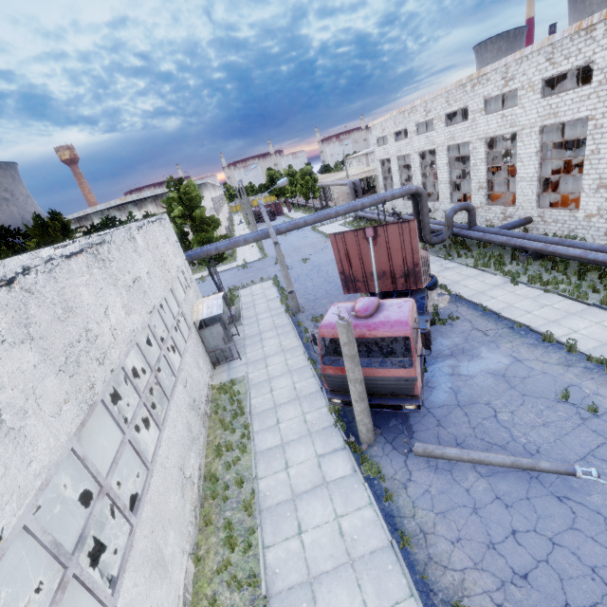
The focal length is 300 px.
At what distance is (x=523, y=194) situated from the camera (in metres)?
21.7

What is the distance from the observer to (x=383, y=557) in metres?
6.89

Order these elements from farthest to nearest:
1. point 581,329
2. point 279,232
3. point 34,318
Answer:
point 279,232, point 581,329, point 34,318

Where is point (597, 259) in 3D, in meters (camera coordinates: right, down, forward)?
(13.70, -2.06, 14.16)

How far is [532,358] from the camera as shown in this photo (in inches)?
439

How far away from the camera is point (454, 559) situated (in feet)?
21.4

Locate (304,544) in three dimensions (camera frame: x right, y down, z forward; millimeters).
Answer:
(35, 5980, 7520)

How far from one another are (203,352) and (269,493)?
8153 millimetres

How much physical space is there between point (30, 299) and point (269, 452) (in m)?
8.06

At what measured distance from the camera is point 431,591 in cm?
617

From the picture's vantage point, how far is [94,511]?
5176mm

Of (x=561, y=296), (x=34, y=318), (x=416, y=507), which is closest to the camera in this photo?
(x=34, y=318)

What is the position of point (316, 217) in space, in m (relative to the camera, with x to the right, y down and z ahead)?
(0.84, -5.65, 19.97)

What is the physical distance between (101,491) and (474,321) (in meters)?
14.6

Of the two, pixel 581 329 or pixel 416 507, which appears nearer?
pixel 416 507

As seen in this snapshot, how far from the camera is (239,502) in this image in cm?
898

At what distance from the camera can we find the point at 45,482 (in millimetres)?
4469

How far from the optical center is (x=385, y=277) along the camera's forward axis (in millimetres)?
11586

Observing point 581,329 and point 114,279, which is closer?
point 114,279

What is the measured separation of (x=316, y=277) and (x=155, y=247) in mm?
14333

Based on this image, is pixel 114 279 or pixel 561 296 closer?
pixel 114 279

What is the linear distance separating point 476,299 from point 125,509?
16.5m

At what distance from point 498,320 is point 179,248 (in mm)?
16947
